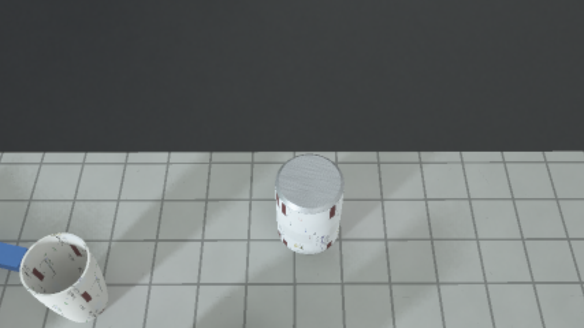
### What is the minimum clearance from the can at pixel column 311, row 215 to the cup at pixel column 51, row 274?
0.196 metres

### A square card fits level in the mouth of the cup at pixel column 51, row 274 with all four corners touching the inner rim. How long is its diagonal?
0.062 metres

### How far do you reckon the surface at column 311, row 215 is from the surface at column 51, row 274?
0.285 metres

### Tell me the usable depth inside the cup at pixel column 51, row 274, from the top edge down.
0.101 metres

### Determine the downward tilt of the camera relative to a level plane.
57°

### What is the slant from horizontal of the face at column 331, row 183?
0°

